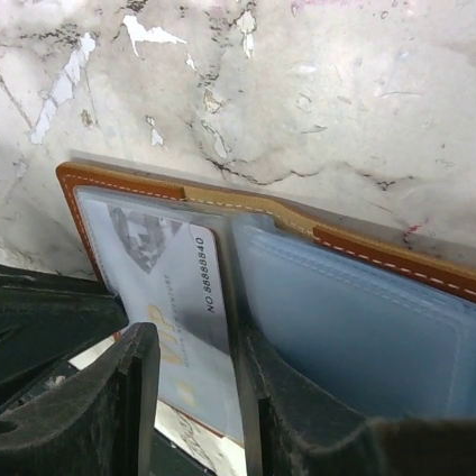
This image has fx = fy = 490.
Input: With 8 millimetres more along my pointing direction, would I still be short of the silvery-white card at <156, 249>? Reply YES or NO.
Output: YES.
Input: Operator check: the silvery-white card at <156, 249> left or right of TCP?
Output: Left.
